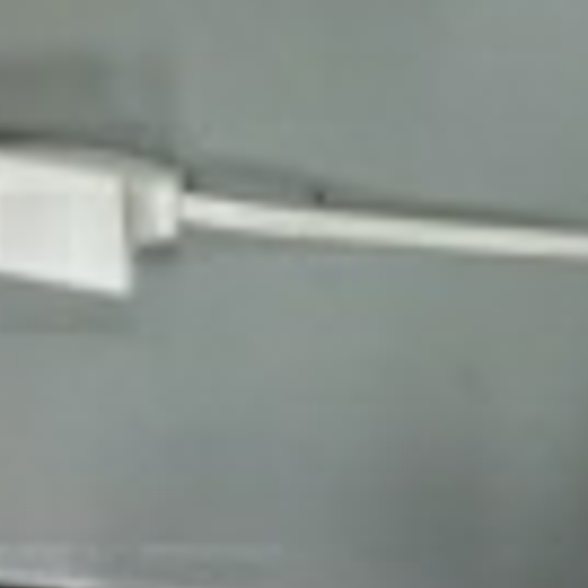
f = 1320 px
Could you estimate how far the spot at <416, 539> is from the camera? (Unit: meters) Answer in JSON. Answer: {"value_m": 0.375}
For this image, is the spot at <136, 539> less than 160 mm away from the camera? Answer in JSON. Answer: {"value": false}
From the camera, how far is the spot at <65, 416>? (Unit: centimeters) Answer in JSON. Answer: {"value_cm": 36.9}
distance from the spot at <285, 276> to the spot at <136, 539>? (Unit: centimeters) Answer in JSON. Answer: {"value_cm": 9.3}
